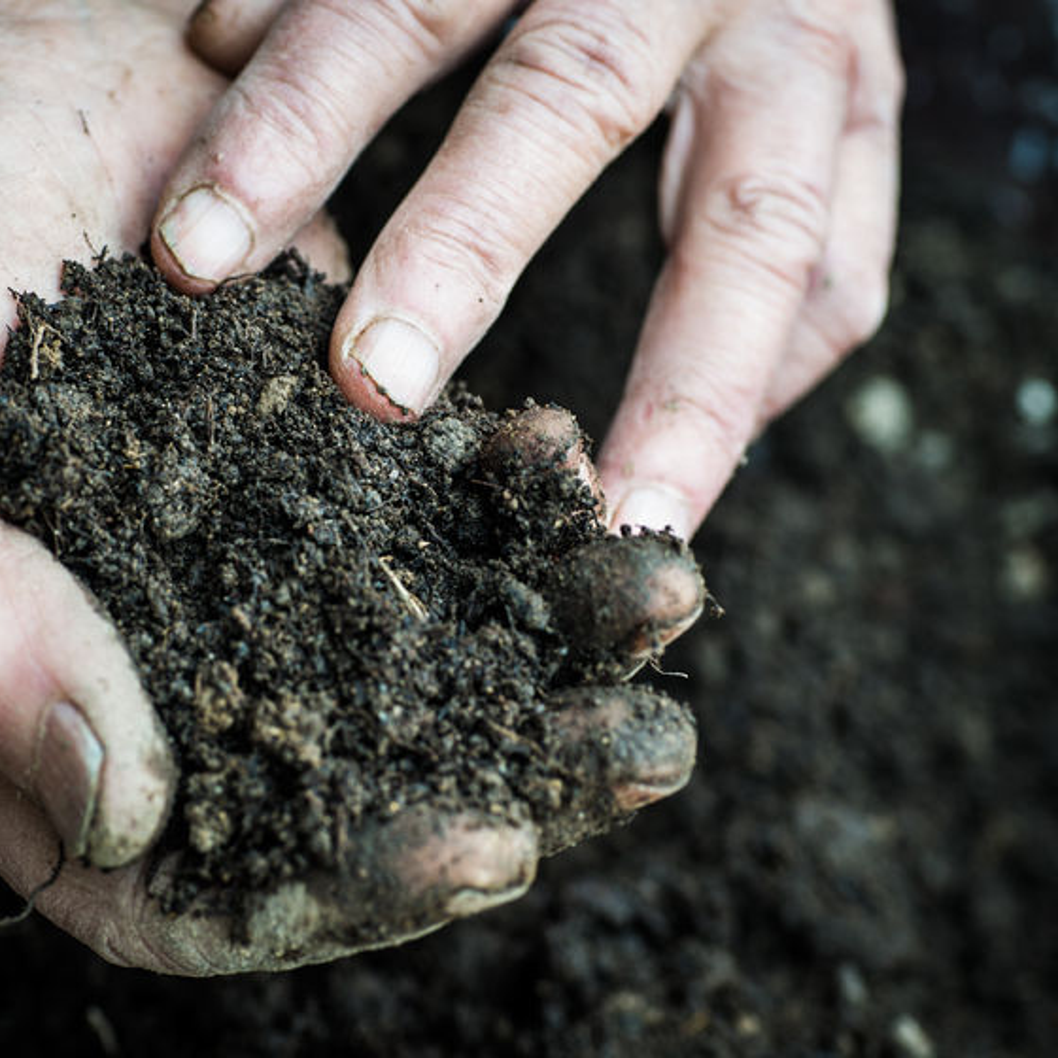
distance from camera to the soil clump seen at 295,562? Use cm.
19.2 cm

